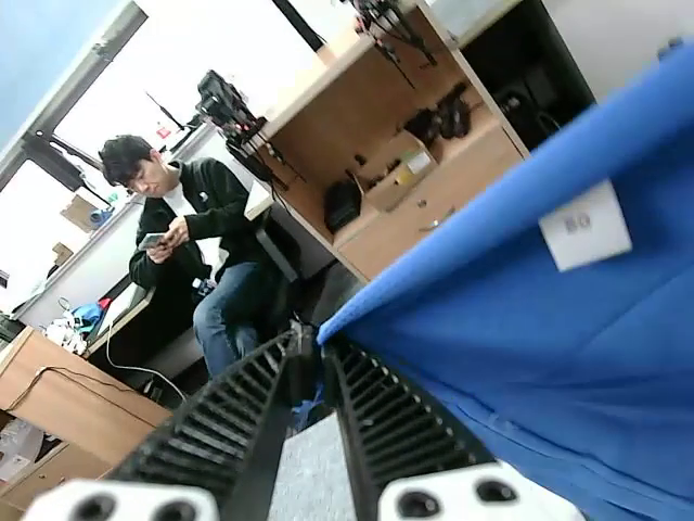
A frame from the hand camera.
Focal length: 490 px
**Question:** How far into the scene is point [370, 370], counting from the camera?
A: 0.07 m
B: 0.19 m
C: 0.11 m
**Answer:** C

**Question:** the depth at point [637, 23]?
A: 2.37 m
B: 1.56 m
**Answer:** B

**Question:** Report the depth value at point [609, 65].
A: 0.72 m
B: 1.12 m
C: 1.76 m
**Answer:** C

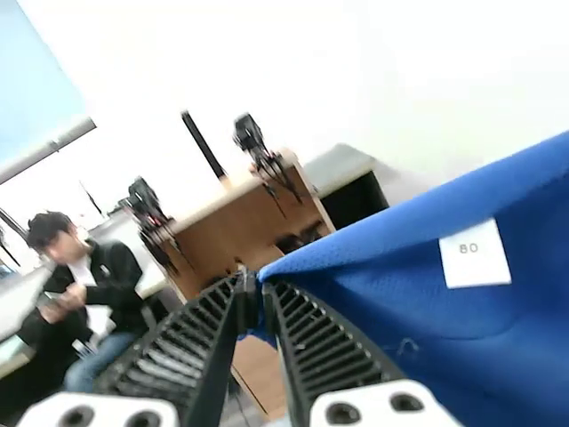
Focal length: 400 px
**Question:** How far into the scene is point [470, 72], counting from the camera?
A: 0.31 m
B: 0.75 m
C: 1.17 m
D: 0.48 m
**Answer:** C

**Question:** the depth at point [135, 135]?
A: 0.34 m
B: 2.04 m
C: 1.12 m
D: 0.62 m
**Answer:** B

**Question:** Report the depth value at point [97, 316].
A: 2.03 m
B: 3.33 m
**Answer:** A

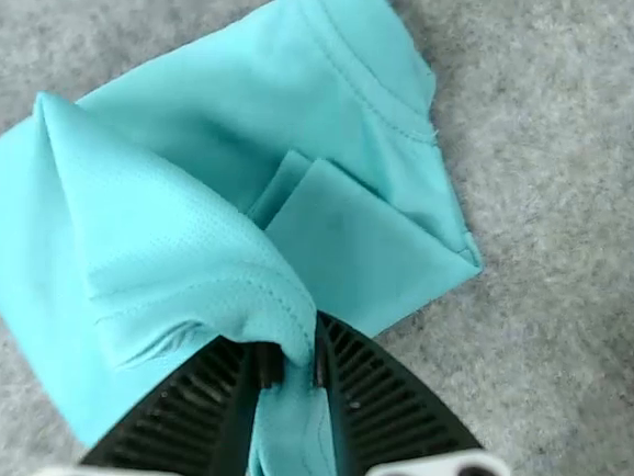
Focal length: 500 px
**Question:** How far into the scene is point [231, 190], counting from the camera?
A: 0.19 m
B: 0.61 m
C: 0.34 m
D: 1.09 m
**Answer:** A

**Question:** the depth at point [299, 364]?
A: 0.02 m
B: 0.04 m
C: 0.07 m
D: 0.13 m
**Answer:** D

**Question:** Report the depth value at point [44, 392].
A: 0.32 m
B: 0.15 m
C: 0.22 m
D: 0.48 m
**Answer:** C

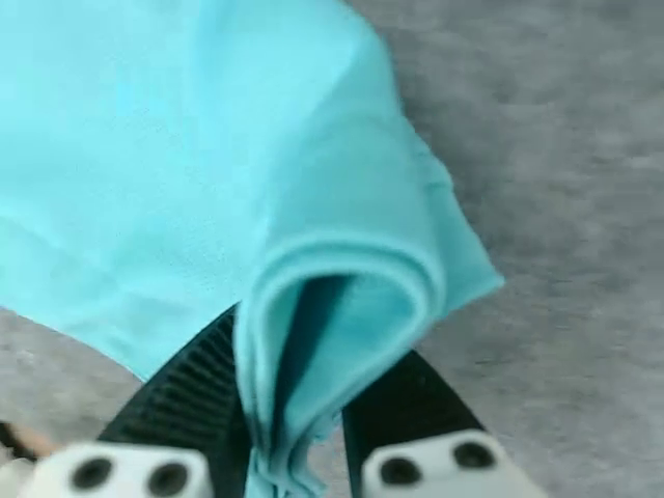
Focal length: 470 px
**Question:** How far into the scene is the teal shirt at [209, 156], counting from the camera?
A: 0.45 m
B: 0.16 m
C: 0.76 m
D: 0.26 m
**Answer:** B

**Question:** the depth at point [568, 35]?
A: 0.08 m
B: 0.14 m
**Answer:** B

**Question:** Report the depth value at point [190, 137].
A: 0.24 m
B: 0.15 m
C: 0.10 m
D: 0.06 m
**Answer:** B

